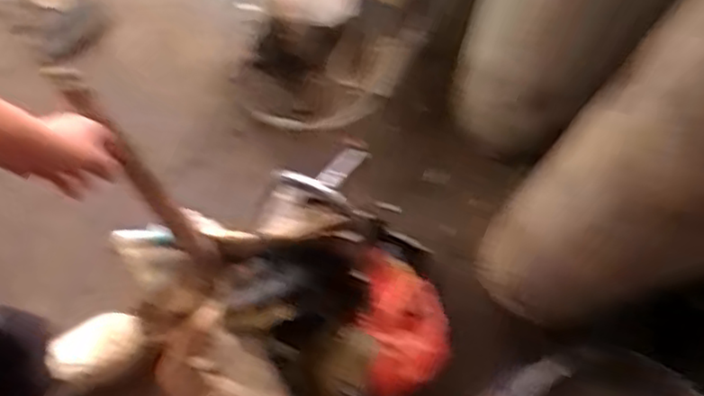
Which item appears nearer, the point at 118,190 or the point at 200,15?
the point at 118,190

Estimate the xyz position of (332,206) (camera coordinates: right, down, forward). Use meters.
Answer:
(-0.032, 0.014, 1.146)

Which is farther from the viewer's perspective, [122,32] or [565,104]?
[122,32]

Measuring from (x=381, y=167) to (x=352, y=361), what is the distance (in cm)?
47.4

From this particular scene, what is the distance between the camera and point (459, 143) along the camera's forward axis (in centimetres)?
129.1

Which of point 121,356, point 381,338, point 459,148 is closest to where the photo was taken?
point 381,338

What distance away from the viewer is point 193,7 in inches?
54.61

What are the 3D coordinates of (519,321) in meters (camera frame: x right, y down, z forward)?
(0.272, 0.201, 1.147)

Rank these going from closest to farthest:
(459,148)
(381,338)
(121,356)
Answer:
(381,338)
(121,356)
(459,148)

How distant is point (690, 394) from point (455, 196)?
22.83 inches

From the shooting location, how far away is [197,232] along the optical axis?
1.02 meters

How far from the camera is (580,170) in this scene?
82.6 cm

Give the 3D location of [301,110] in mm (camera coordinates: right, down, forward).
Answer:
(-95, -163, 1301)

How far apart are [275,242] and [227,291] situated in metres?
0.10

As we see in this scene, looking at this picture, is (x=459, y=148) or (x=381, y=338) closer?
(x=381, y=338)

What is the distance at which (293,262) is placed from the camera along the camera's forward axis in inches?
42.23

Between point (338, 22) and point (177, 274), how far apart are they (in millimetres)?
568

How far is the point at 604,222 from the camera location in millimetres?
795

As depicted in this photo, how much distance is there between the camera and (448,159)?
1313mm

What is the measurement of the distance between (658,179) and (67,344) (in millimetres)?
916

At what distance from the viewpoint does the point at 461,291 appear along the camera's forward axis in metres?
1.25

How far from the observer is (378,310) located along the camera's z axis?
3.432ft

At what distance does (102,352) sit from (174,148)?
0.40m
